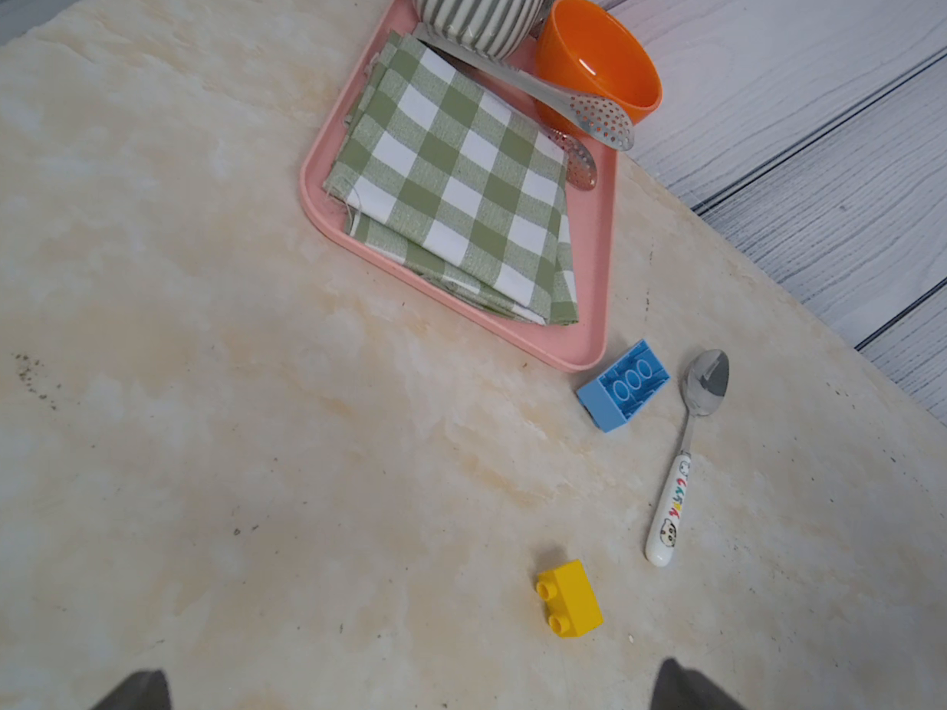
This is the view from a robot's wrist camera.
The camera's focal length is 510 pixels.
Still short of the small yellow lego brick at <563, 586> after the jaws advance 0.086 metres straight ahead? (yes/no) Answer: Yes.
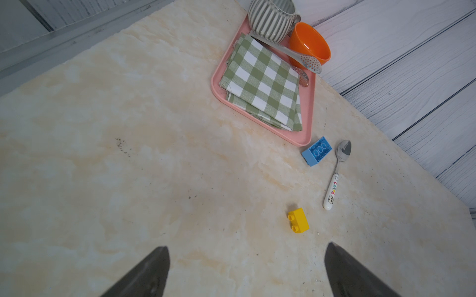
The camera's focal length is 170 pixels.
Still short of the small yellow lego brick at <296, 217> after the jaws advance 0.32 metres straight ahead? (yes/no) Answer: No.
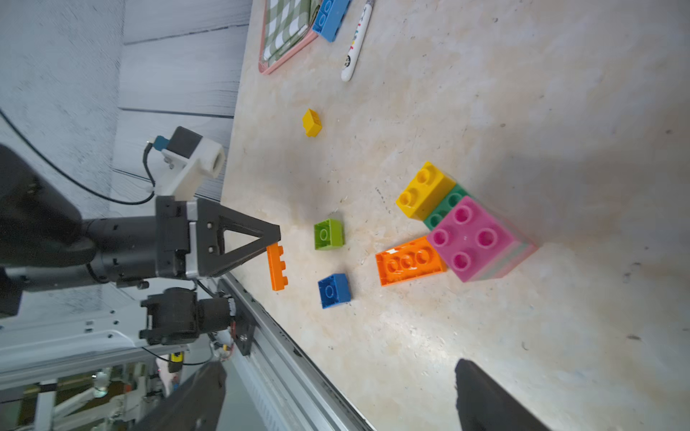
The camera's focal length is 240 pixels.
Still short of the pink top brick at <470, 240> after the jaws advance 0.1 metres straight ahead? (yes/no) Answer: No.
